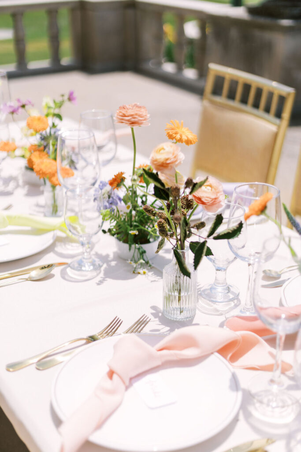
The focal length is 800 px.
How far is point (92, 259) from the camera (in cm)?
133.6
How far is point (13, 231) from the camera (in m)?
1.42
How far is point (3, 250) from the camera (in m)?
1.36
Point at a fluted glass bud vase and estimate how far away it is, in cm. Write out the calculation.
Pixel: (179, 290)
Edge pixels: (179, 320), (181, 250)
Size in pixels = sqrt((181 - 179)^2 + (320 - 250)^2) = 70 px
Real size: about 10.2 cm
Distance = focal length * real size / size in pixels = 800 * 10.2 / 70 = 116.6 cm
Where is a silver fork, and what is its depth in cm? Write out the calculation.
Pixel: (87, 339)
Edge pixels: (6, 369), (121, 322)
Size in pixels = sqrt((121 - 6)^2 + (369 - 322)^2) = 124 px
Real size: about 17.7 cm
Distance = focal length * real size / size in pixels = 800 * 17.7 / 124 = 114.2 cm
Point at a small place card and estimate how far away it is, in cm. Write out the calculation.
Pixel: (154, 390)
Edge pixels: (131, 378), (174, 402)
Size in pixels = sqrt((174 - 131)^2 + (402 - 378)^2) = 49 px
Real size: about 6.3 cm
Distance = focal length * real size / size in pixels = 800 * 6.3 / 49 = 102.9 cm
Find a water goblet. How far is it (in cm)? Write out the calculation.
Pixel: (255, 231)
Edge pixels: (247, 314), (260, 183)
Size in pixels = sqrt((260 - 247)^2 + (314 - 183)^2) = 132 px
Real size: about 19.2 cm
Distance = focal length * real size / size in pixels = 800 * 19.2 / 132 = 116.4 cm
